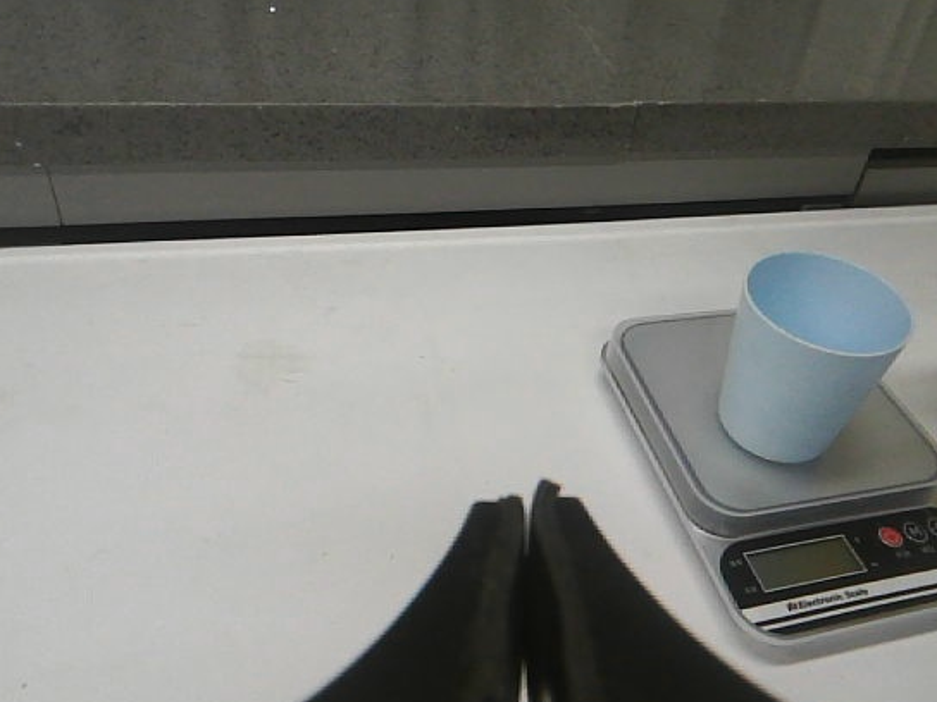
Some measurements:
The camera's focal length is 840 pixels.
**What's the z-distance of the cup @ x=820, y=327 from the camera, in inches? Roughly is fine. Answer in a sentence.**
From the lens, the cup @ x=820, y=327 is about 17 in away.

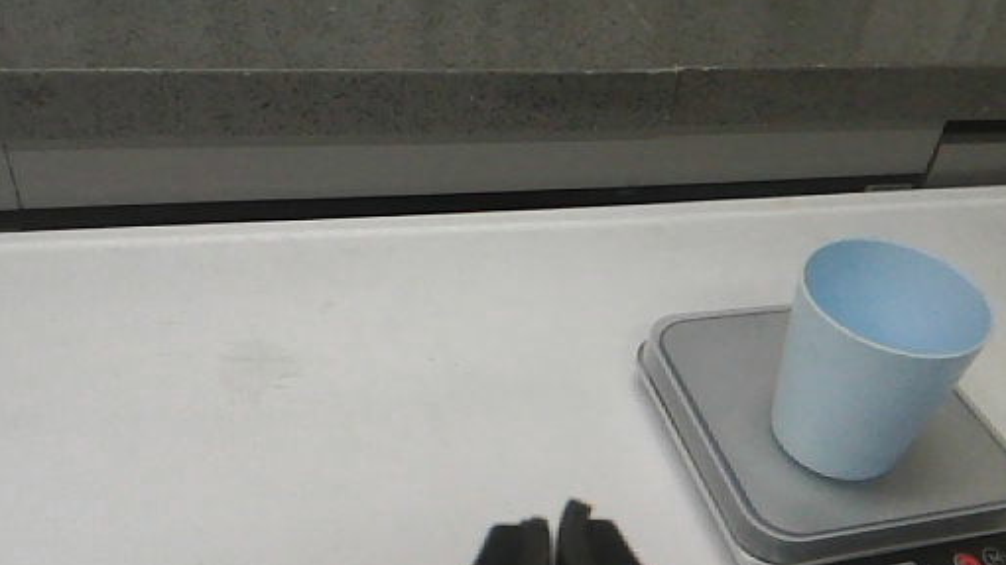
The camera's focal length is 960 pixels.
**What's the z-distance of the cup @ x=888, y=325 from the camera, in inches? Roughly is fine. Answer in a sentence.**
From the lens, the cup @ x=888, y=325 is about 17 in away.

